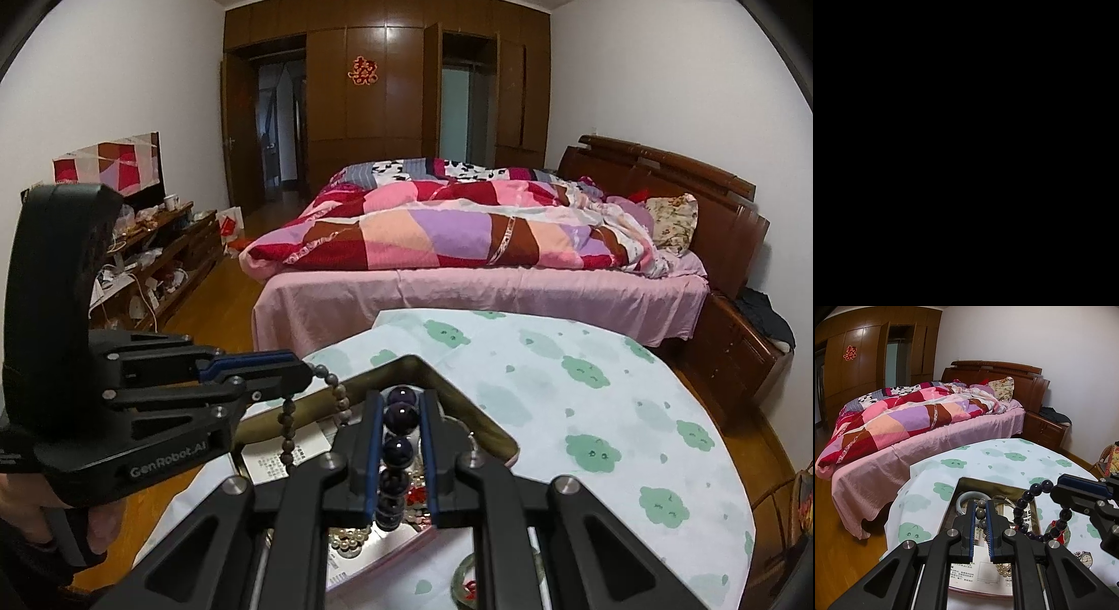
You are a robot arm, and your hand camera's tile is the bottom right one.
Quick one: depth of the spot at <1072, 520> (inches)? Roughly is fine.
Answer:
I'd say 9 inches.
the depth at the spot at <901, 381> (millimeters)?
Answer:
That's 2859 millimeters.
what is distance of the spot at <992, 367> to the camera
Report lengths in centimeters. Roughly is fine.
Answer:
189 centimeters, roughly.
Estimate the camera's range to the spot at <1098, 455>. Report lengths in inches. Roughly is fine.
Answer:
Maybe 51 inches.
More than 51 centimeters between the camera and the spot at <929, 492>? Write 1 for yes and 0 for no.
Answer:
0
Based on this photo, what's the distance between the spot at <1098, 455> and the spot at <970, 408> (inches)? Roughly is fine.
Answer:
Around 68 inches, point to point.
